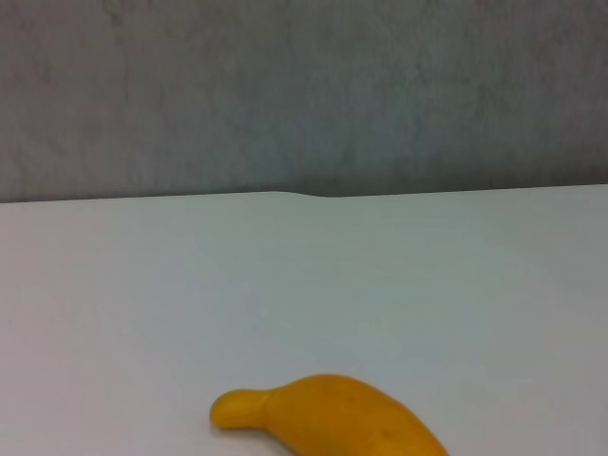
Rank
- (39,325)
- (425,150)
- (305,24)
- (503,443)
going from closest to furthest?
(503,443), (39,325), (305,24), (425,150)

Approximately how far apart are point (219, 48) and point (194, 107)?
5.4 centimetres

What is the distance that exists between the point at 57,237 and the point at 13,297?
92 mm

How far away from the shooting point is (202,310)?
35.0 cm

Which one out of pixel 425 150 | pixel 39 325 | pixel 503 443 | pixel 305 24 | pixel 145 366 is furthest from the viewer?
pixel 425 150

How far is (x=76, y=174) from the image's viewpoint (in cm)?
50.7

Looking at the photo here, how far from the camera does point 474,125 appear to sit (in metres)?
0.544

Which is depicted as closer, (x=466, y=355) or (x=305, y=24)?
(x=466, y=355)

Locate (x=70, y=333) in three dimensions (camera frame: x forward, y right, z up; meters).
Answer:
(0.328, -0.127, -0.058)

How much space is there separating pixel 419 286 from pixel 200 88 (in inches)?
9.89

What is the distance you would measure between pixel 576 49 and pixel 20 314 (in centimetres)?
50.5

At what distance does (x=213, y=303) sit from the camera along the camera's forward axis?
0.357 meters

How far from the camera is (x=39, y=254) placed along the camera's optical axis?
0.422 metres

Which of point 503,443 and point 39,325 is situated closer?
point 503,443

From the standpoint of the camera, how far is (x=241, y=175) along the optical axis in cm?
52.7

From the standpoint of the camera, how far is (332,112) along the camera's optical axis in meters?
0.515

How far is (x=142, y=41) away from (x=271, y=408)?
34.2cm

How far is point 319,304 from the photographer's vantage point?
1.166 ft

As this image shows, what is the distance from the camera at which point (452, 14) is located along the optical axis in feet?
1.632

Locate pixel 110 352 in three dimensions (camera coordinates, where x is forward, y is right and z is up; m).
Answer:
(0.310, -0.099, -0.065)

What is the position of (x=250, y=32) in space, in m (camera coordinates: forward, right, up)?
(0.478, -0.039, 0.163)

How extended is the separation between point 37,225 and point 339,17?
0.982 feet

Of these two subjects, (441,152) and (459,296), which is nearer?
(459,296)
